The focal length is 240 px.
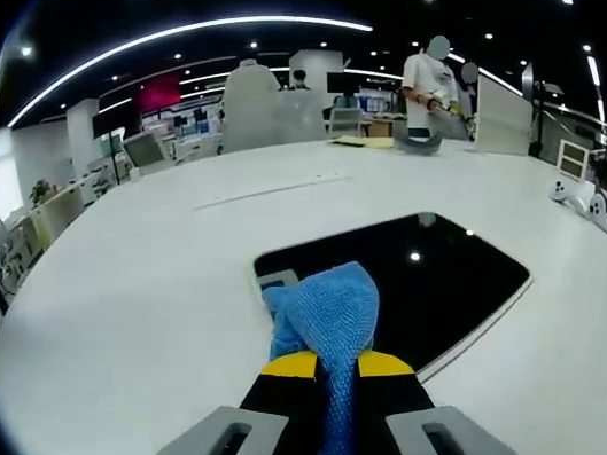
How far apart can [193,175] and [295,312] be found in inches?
24.45

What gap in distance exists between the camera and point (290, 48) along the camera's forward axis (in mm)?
4909

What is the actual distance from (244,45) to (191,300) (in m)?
6.00

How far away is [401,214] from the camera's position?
294 mm

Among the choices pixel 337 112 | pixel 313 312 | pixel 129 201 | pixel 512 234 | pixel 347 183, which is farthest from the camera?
pixel 337 112

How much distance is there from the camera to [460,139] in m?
1.33

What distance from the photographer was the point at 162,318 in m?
0.17

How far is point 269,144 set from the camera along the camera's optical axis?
100.8cm

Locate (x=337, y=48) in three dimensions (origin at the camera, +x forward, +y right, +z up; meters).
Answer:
(4.976, 0.729, 4.631)

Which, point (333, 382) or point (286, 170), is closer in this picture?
point (333, 382)

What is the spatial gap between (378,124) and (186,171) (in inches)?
172.40

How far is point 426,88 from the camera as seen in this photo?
1251 mm

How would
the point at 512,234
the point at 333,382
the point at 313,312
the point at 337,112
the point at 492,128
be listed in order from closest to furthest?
the point at 333,382
the point at 313,312
the point at 512,234
the point at 492,128
the point at 337,112

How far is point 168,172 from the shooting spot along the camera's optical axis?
2.558 ft

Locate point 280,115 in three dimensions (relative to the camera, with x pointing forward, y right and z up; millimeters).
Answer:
(1004, -111, 502)

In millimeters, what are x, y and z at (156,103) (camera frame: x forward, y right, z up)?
(2065, -1646, 1376)

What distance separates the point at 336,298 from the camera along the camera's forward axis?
122mm

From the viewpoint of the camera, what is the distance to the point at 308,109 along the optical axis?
104.2cm

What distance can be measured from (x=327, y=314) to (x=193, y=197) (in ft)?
1.35

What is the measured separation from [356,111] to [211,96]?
4.40 meters

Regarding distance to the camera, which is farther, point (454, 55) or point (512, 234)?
point (454, 55)

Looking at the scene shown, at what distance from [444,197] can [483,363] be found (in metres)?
0.30

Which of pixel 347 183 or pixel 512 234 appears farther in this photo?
pixel 347 183
